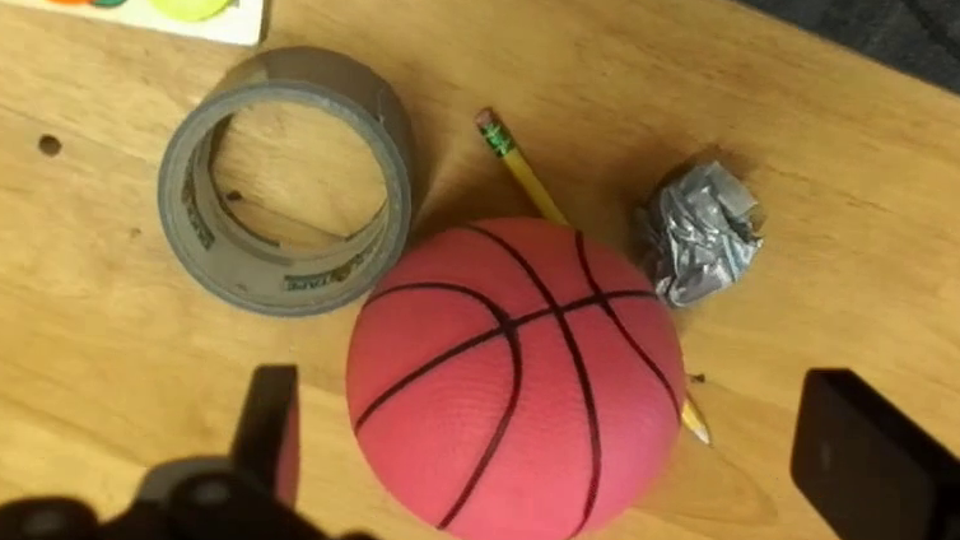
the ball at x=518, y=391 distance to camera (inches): 11.1
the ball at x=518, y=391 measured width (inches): 4.4
